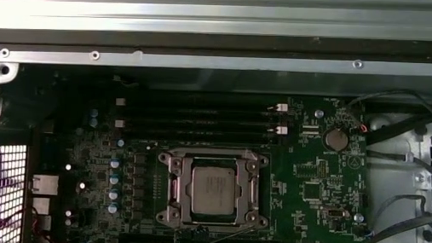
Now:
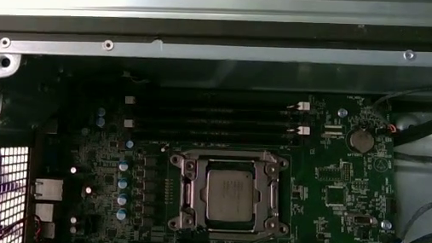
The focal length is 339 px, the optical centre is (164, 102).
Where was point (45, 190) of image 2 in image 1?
[42, 185]
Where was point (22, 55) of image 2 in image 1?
[20, 64]
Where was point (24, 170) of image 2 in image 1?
[22, 167]
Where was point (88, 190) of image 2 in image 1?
[82, 186]
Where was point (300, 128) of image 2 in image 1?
[278, 128]
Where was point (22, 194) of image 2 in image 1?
[20, 189]
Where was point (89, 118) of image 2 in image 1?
[83, 118]
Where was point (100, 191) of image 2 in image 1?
[93, 186]
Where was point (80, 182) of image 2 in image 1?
[74, 178]
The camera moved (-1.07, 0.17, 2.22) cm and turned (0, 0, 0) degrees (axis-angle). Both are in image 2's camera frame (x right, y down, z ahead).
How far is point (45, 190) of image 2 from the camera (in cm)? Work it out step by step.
In image 1: (42, 185)
Lens distortion: small
Corrected for the turn = (42, 185) rotated by (0, 0, 0) degrees = (42, 185)
Disparity in y = 185 - 190 = -5 px, too small to triangulate
Estimated depth ≈ 27.1 cm
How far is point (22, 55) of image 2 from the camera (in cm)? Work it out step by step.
In image 1: (20, 64)
Lens distortion: small
Corrected for the turn = (20, 64) rotated by (0, 0, 0) degrees = (20, 64)
Disparity in y = 64 - 55 = 9 px, too small to triangulate
Estimated depth ≈ 16.2 cm
